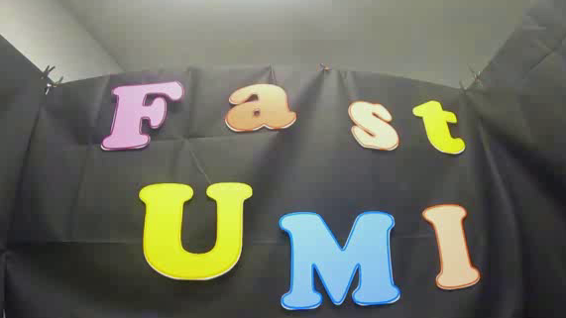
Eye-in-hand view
Relative to the camera, the spot at pixel x=437, y=264 sits at a depth of 79 centimeters.
The depth of the spot at pixel x=293, y=290 is 72 centimeters.
The depth of the spot at pixel x=43, y=226 is 73 centimeters.
From where the picture was taken, the spot at pixel x=229, y=206 is about 82 centimeters away.
